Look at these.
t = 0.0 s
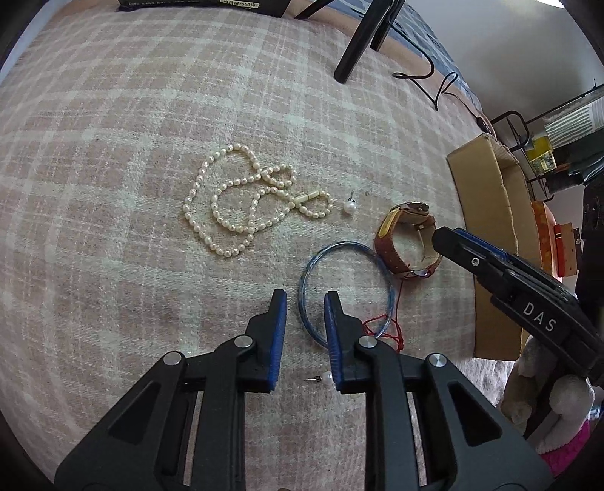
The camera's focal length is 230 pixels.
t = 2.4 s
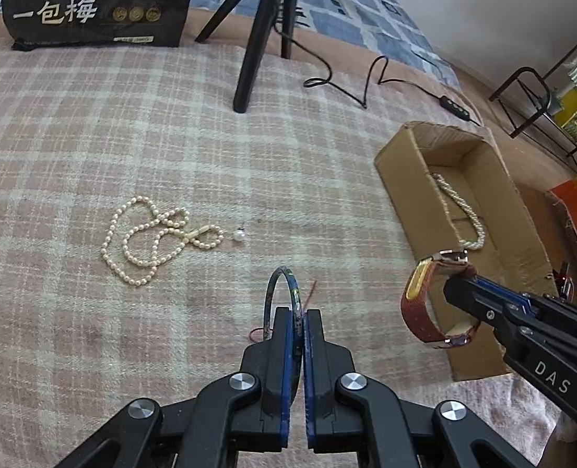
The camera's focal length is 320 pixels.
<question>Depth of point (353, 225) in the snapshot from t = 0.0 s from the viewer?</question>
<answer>153 mm</answer>
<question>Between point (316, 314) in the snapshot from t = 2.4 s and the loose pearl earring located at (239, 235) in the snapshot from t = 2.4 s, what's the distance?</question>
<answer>134 mm</answer>
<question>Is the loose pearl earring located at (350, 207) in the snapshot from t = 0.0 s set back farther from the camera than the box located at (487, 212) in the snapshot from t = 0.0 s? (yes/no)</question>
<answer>no</answer>
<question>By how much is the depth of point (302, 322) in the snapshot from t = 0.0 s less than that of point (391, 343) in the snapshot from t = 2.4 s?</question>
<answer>119 mm</answer>
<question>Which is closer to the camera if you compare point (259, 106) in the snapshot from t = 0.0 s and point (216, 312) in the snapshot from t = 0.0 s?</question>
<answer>point (216, 312) in the snapshot from t = 0.0 s</answer>
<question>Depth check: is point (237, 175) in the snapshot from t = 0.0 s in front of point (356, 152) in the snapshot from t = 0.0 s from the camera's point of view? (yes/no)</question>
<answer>yes</answer>
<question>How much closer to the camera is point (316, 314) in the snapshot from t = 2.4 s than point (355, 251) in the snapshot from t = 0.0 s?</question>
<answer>36 mm</answer>
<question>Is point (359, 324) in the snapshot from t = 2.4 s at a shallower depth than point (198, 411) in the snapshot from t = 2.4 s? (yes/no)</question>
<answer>no</answer>
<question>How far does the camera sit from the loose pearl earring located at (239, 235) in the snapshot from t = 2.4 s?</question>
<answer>235 mm</answer>
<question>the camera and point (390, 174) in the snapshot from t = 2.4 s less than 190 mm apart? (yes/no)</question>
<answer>no</answer>
